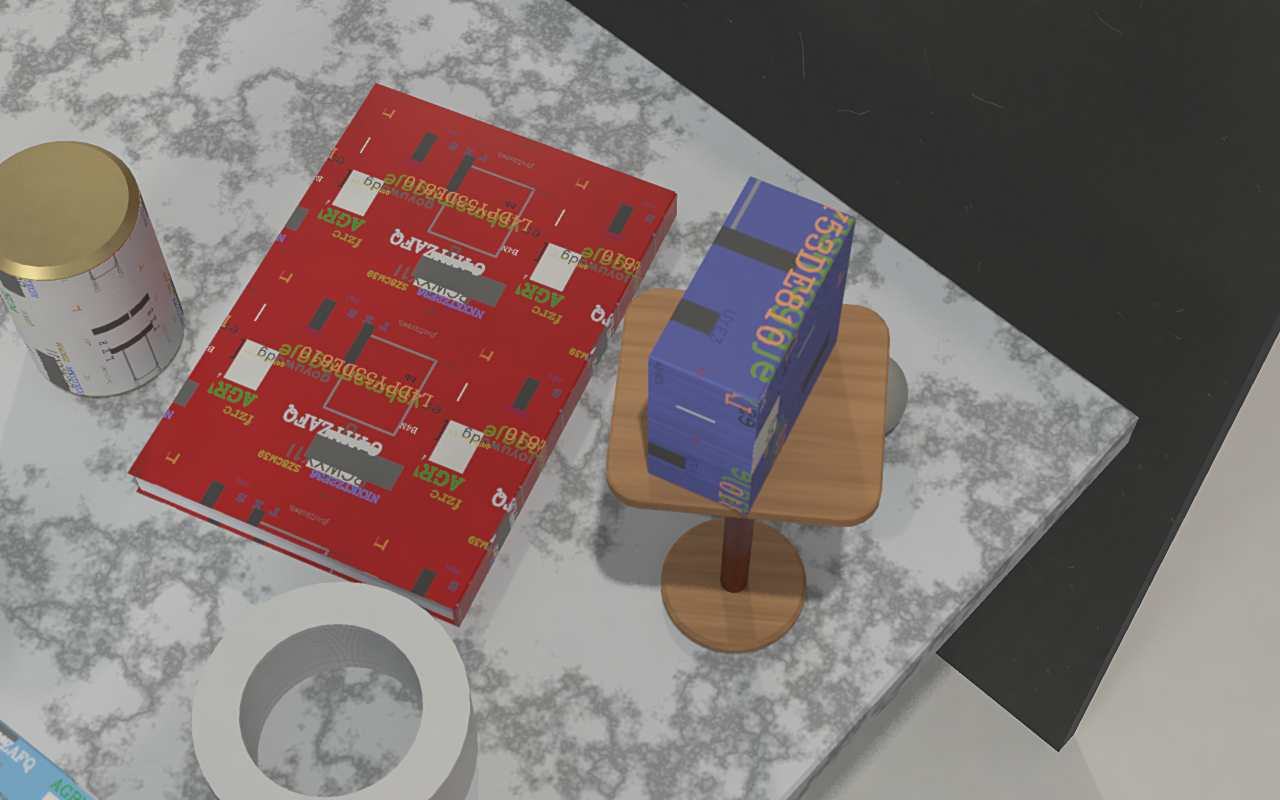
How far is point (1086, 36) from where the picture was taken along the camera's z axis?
1024 millimetres

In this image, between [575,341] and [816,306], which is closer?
[816,306]

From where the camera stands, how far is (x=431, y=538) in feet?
3.062

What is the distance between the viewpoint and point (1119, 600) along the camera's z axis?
4.557 ft

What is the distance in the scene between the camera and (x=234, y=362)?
978 mm

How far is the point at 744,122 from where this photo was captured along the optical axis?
1.318 metres

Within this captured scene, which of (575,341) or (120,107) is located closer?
(575,341)

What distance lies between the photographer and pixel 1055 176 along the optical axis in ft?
3.675

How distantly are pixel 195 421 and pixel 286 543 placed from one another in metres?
0.074

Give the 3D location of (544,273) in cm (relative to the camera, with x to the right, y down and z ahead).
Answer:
(-4.6, -6.1, 100.3)

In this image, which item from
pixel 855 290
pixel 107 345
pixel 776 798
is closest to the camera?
pixel 776 798

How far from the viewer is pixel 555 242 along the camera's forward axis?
101.1 cm

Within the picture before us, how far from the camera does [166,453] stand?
95.5 cm

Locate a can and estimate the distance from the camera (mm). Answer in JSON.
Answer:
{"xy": [85, 269], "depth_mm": 901}

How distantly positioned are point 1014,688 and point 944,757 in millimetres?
79

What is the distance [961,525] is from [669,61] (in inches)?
18.98

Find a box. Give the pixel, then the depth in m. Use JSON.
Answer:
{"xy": [747, 344], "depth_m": 0.704}

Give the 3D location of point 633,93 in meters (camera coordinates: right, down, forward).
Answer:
(-0.003, -0.159, 1.080)

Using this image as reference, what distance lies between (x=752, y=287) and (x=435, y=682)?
252 mm
